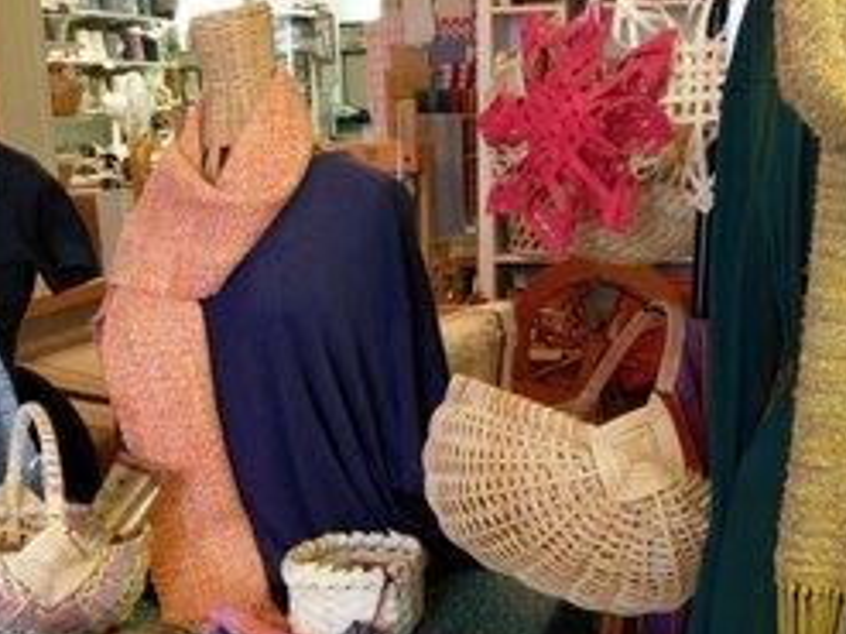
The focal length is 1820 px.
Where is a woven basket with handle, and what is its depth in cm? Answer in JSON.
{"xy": [577, 478], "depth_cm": 165.9}
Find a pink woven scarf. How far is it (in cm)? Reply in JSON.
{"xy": [176, 347], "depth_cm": 201.5}
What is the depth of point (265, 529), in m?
2.052
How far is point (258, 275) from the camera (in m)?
1.979
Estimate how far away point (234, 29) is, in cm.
198.1
